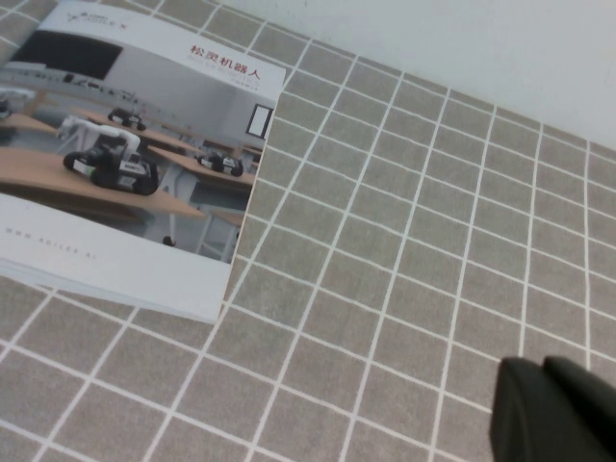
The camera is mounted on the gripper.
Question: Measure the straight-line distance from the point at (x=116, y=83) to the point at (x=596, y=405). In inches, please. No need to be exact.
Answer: Roughly 18 in.

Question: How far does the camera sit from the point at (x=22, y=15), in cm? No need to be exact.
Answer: About 50 cm from the camera.

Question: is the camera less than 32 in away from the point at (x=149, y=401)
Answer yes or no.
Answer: yes

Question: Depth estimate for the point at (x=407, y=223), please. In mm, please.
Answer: Maybe 461 mm.

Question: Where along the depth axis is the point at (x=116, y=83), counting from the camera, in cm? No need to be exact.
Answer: About 47 cm.

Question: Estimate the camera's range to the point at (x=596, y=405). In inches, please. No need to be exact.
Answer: Approximately 4 in.

